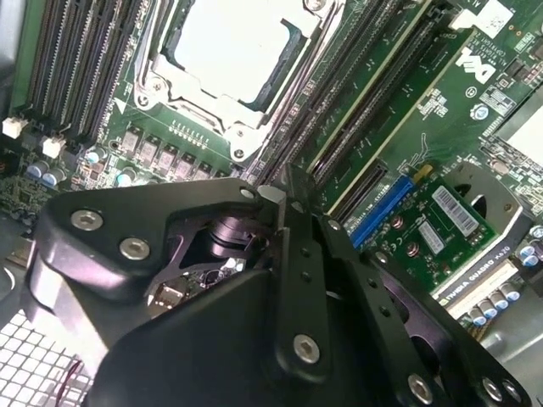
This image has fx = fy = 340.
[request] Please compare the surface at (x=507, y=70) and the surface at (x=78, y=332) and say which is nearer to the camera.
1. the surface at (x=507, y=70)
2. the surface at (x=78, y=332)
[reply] 2. the surface at (x=78, y=332)
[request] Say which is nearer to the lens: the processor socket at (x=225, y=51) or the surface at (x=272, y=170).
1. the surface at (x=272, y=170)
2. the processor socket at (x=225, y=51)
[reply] 2. the processor socket at (x=225, y=51)
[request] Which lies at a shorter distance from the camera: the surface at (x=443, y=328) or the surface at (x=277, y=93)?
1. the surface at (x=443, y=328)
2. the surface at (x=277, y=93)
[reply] 1. the surface at (x=443, y=328)
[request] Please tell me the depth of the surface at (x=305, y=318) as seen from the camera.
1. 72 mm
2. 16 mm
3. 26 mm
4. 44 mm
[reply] 1. 72 mm
